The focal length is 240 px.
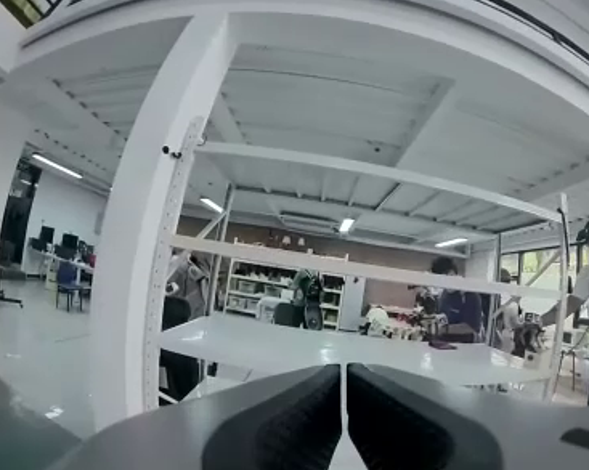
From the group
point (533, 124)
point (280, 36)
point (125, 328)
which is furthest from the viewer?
point (533, 124)

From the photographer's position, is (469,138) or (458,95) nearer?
(458,95)

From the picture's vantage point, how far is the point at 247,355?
934 mm

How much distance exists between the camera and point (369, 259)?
523.2 cm

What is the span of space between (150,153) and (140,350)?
81.1 centimetres

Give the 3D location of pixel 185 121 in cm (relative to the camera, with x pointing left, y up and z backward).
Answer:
(50.3, 51.2, -103.9)

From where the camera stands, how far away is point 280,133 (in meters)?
2.745

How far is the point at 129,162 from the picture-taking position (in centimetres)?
94.6

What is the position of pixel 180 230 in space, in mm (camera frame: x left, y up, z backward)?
(2491, 120, -5227)

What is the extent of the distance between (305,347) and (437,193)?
1.011 m

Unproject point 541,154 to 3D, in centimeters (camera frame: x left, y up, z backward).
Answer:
(-254.1, 92.0, -169.5)

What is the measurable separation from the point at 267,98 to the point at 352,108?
79.7cm

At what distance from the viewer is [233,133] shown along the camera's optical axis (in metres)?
2.790

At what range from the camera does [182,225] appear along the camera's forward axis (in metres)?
5.240

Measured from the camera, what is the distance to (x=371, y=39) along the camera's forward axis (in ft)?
3.513

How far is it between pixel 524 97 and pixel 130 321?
2.407m

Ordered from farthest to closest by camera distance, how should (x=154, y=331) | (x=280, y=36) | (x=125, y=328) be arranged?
(x=280, y=36) → (x=154, y=331) → (x=125, y=328)

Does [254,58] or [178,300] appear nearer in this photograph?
[178,300]

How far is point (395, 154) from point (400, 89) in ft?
3.389

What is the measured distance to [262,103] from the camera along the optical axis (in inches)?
88.67

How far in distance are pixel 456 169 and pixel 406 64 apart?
1.935 meters

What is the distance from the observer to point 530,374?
71.8cm

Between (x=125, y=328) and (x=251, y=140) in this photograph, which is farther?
(x=251, y=140)
